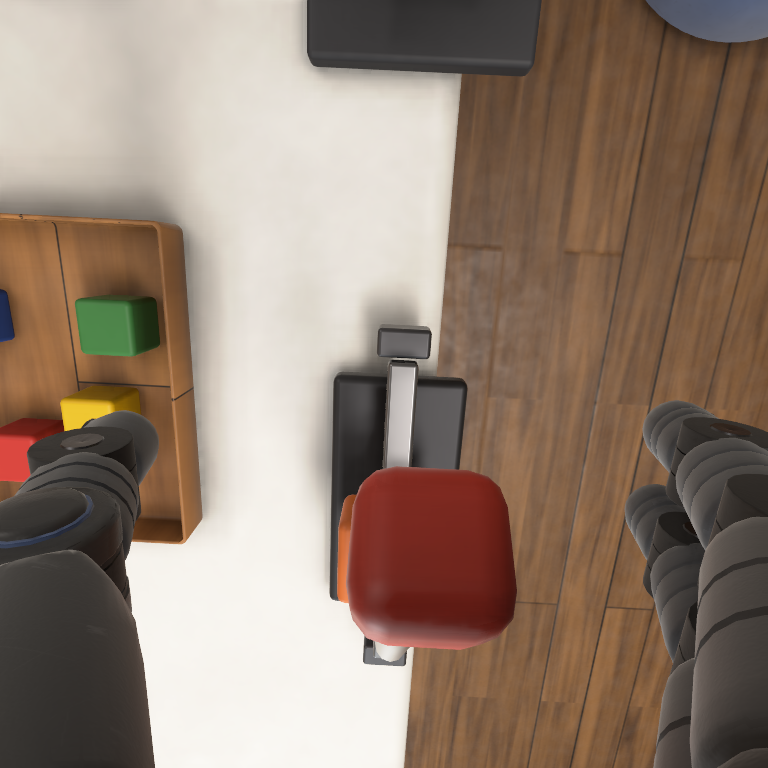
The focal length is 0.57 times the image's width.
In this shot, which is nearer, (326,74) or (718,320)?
(326,74)

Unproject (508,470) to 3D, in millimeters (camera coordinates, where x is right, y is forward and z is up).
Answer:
(338, 1216, -235)

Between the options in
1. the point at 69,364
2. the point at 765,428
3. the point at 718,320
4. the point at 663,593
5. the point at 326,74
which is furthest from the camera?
the point at 765,428

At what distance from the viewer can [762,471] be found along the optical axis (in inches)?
3.61

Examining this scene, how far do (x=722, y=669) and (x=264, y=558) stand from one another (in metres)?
0.39

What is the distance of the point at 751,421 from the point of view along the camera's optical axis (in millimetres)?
1163

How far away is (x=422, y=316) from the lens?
1.096ft

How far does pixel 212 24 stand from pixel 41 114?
131 mm

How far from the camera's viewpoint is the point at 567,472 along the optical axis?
3.983ft

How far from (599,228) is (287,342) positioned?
96.8cm

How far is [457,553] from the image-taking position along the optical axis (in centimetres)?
7.4

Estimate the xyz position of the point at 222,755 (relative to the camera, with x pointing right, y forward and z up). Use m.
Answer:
(-0.165, 0.458, -0.379)

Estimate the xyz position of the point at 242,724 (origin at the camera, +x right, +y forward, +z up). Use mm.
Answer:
(-141, 446, -339)

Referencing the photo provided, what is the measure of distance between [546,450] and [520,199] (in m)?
0.64

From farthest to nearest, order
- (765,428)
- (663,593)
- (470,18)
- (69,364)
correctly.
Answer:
(765,428) → (69,364) → (470,18) → (663,593)

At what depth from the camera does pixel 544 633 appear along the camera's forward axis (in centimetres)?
135.9

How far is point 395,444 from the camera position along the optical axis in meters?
0.30

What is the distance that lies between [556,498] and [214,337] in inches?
44.70

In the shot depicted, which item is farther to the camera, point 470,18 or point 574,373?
point 574,373

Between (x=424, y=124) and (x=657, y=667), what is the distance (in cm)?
171.6

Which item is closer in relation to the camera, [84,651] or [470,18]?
[84,651]

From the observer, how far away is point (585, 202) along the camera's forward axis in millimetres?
1030

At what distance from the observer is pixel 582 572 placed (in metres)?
1.30
